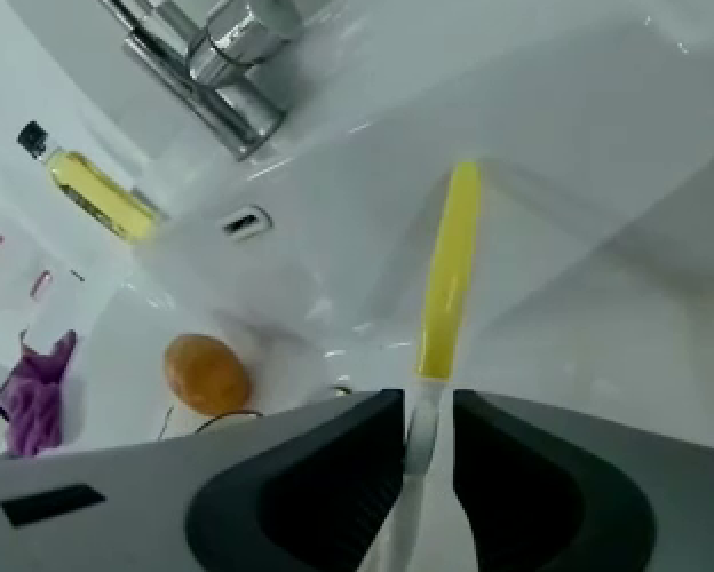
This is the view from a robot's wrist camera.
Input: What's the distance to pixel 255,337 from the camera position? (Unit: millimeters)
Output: 327 mm.
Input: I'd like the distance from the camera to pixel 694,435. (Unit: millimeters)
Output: 103 mm.
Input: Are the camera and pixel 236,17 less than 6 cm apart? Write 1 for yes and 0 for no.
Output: 0
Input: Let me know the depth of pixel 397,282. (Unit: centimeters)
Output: 18.2 cm.
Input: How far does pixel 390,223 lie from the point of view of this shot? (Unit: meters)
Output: 0.154 m.
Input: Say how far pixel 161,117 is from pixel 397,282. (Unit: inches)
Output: 14.2 in.
